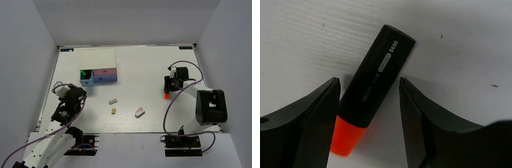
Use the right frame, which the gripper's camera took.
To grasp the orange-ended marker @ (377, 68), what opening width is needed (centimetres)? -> around 2.7 cm
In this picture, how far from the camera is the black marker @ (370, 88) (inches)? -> around 5.8 in
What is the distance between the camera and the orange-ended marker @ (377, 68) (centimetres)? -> around 14.4 cm
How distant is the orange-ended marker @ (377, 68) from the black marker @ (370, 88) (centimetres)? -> around 1.6 cm
